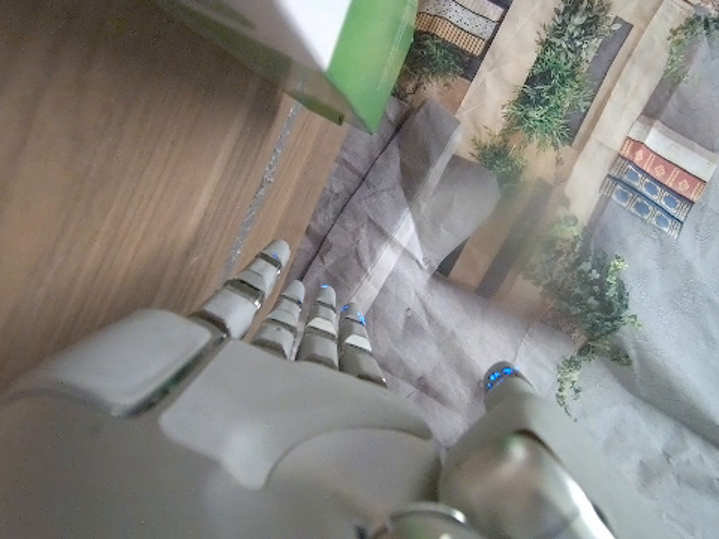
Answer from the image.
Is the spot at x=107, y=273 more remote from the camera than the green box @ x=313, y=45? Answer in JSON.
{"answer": true}
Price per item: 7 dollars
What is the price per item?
The price per item is 7 dollars.
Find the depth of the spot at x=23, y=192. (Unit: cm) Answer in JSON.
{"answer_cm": 9.4}
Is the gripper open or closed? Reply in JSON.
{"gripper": "open"}
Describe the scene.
A grey robotic hand with blue marks on some fingertips reaches over a brown wood-grain surface and a wrinkled printed fabric. The fabric shows shelves with books and green plants. Part of a green and white box is at the top.
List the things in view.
Robotic hand, green and white box, wood-grain surface, printed fabric
